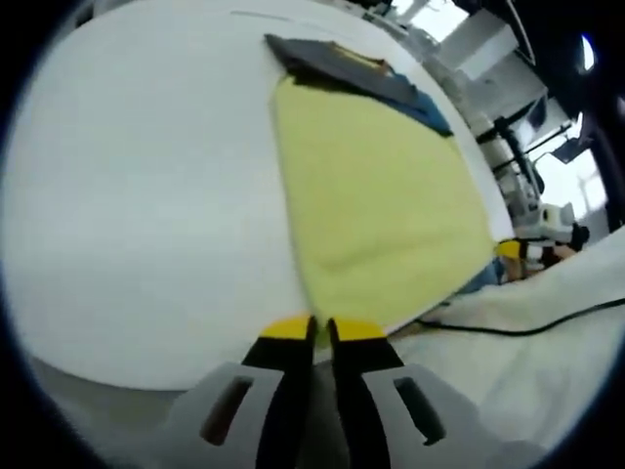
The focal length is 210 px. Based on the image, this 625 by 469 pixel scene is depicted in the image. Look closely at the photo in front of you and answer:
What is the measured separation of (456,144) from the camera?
0.335m

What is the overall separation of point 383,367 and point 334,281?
7.6 cm

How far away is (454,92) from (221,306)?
3792 mm

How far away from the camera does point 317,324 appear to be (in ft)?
0.391

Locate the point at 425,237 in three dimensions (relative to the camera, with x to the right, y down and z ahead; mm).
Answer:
(106, 8, 192)

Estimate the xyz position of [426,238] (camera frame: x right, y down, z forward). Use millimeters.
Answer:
(107, 9, 192)

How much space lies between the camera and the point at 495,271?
0.665 m

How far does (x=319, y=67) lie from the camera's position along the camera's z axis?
186 millimetres

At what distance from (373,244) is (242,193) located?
0.103 meters

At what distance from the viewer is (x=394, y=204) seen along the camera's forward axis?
0.184 metres

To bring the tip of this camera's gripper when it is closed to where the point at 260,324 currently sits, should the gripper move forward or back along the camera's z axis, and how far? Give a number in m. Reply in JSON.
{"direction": "back", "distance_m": 0.018}

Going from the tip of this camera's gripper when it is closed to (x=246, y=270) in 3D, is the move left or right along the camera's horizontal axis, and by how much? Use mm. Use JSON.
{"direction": "left", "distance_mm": 40}

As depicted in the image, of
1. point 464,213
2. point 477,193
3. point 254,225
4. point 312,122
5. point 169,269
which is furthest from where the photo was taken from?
point 477,193

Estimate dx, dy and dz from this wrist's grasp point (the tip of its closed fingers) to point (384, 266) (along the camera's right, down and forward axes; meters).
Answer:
(0.053, -0.022, 0.033)

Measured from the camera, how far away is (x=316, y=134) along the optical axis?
0.558 feet

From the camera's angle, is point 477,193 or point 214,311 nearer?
point 214,311

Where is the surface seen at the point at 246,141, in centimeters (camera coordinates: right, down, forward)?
(-5.5, -6.7, 13.9)

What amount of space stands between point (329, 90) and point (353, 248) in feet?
0.616

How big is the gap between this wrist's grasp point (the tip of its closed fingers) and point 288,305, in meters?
0.019

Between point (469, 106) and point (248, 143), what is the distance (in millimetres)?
5138

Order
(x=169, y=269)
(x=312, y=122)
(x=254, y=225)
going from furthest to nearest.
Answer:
(x=312, y=122) → (x=254, y=225) → (x=169, y=269)

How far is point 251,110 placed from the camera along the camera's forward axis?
5.88 inches

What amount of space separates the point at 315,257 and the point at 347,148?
0.108m

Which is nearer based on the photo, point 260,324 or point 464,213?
point 260,324

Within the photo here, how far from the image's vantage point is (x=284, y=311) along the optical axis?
0.115 m

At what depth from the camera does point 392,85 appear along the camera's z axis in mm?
290

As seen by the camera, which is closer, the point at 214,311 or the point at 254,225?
the point at 214,311
